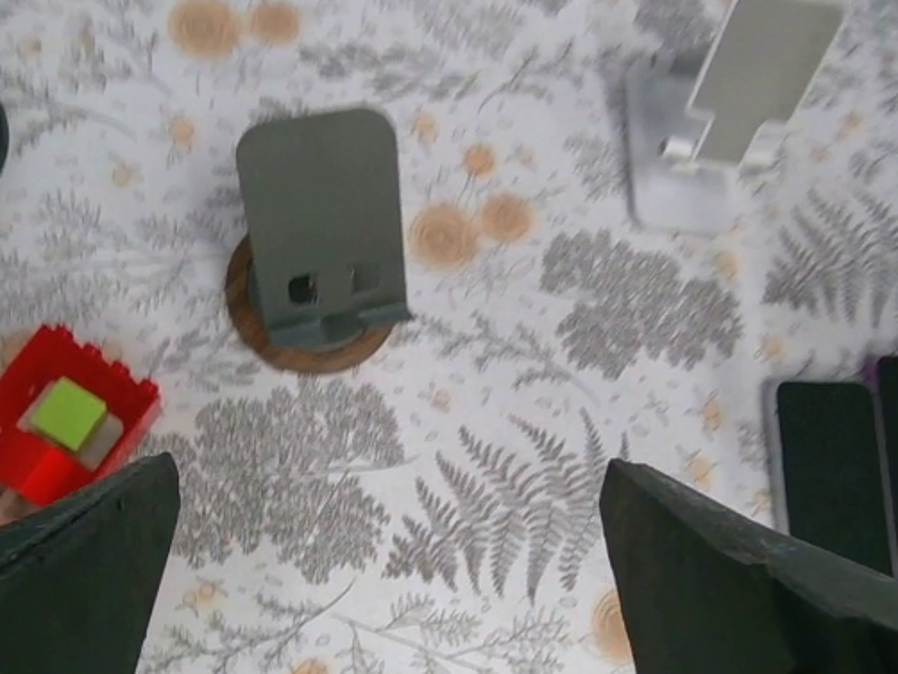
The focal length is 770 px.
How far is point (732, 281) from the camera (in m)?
0.472
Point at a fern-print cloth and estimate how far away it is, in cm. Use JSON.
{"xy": [385, 665], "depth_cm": 39.0}
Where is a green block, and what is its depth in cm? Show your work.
Pixel: (68, 412)
Edges: (43, 399), (92, 429)
Span in the image = √((92 − 43)² + (429 − 399)²) = 57 px
Real span ≈ 2.6 cm
Distance from the camera = focal length × real span / span in the image = 770 × 2.6 / 57 = 35.1 cm
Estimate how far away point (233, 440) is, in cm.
39.7
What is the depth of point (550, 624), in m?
0.410
